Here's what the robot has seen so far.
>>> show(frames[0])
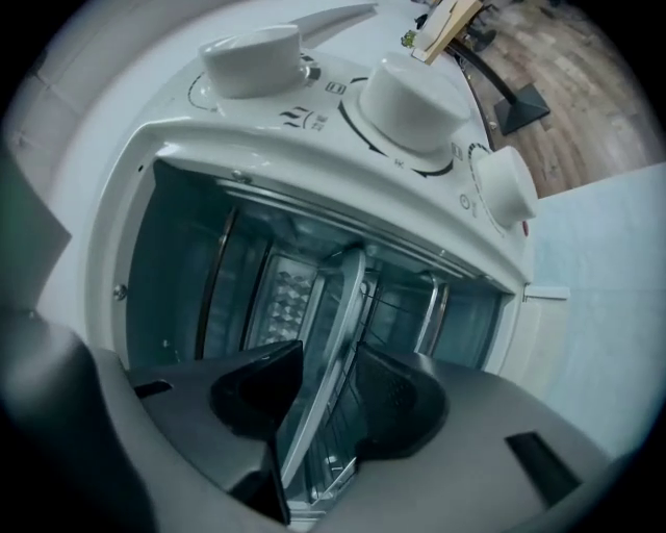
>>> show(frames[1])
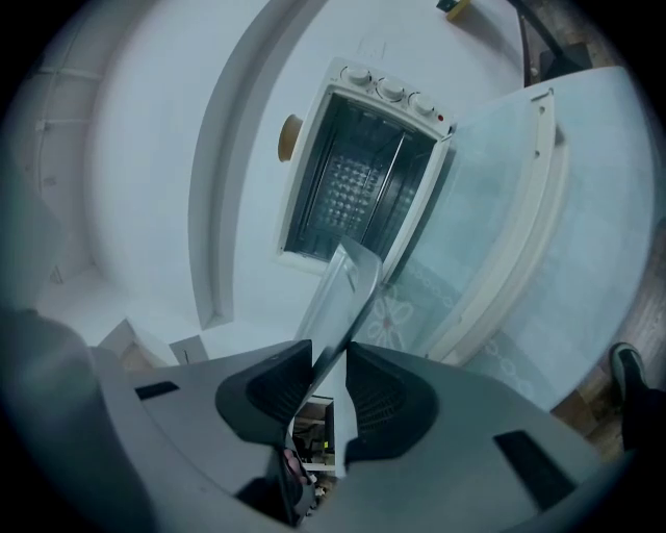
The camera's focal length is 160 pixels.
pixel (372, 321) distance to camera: 12.9 inches
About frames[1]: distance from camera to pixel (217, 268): 27.8 inches
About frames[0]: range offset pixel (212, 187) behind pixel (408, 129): 1.1 inches
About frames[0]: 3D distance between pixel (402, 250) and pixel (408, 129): 2.4 inches
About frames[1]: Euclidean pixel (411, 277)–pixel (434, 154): 9.4 inches
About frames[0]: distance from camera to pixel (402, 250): 3.4 inches
